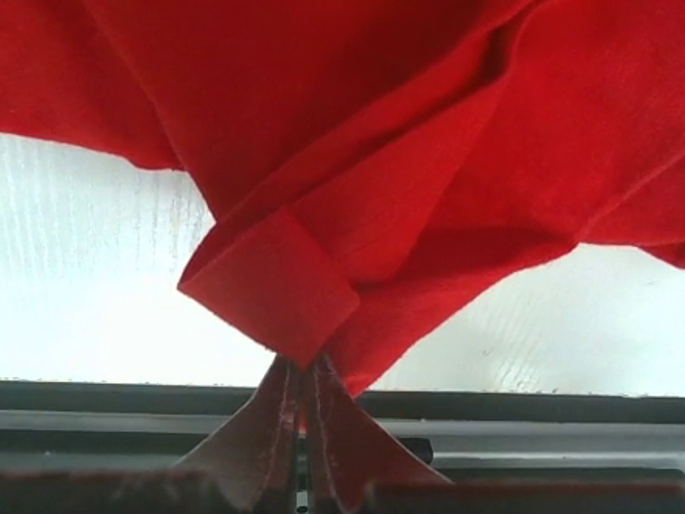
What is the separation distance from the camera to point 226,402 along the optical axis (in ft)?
0.733

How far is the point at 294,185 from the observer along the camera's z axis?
135 mm

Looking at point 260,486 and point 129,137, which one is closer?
point 260,486

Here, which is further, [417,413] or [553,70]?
[417,413]

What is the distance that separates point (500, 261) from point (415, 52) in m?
0.055

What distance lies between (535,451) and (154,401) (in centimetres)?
16.8

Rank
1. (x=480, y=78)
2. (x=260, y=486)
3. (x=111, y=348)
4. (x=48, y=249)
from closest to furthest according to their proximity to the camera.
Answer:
(x=260, y=486)
(x=480, y=78)
(x=48, y=249)
(x=111, y=348)

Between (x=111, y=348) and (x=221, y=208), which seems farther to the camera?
(x=111, y=348)

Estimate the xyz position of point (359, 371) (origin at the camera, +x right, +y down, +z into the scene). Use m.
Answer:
(0.004, 0.029, 0.151)

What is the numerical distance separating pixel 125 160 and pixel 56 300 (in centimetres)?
5.5

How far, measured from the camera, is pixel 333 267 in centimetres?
13.9

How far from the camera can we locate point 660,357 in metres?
0.241

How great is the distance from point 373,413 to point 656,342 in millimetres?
111

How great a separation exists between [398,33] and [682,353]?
0.182m

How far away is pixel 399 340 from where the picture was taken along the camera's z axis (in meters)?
0.154

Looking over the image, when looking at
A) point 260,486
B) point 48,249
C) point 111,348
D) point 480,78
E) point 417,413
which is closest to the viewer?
point 260,486

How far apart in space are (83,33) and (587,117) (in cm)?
11.7

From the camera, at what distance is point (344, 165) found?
134 mm

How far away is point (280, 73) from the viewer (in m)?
0.137

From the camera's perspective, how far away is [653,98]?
0.468 feet

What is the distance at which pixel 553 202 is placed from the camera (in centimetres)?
15.9

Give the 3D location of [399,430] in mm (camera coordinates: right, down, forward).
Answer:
(24, 74, 255)

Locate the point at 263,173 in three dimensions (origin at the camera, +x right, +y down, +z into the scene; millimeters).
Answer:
(-19, -20, 143)
